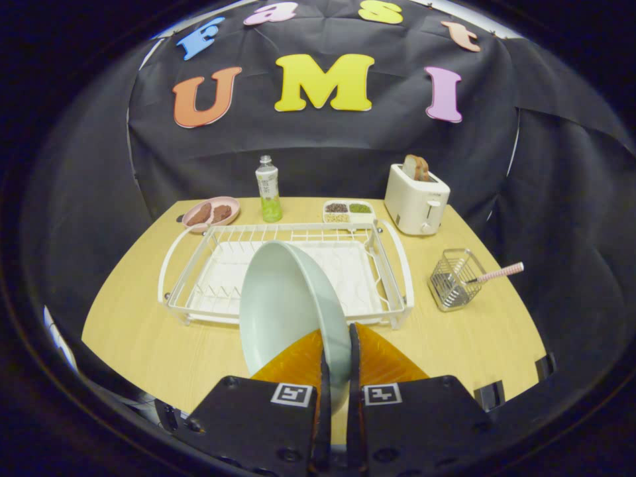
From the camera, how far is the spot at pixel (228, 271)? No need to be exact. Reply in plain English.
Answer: The spot at pixel (228, 271) has a depth from the camera of 45 centimeters.
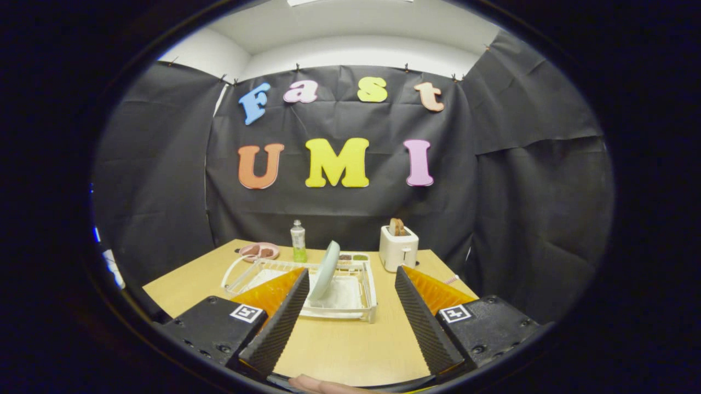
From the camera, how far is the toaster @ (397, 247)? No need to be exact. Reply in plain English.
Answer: The toaster @ (397, 247) has a depth from the camera of 62 centimeters.
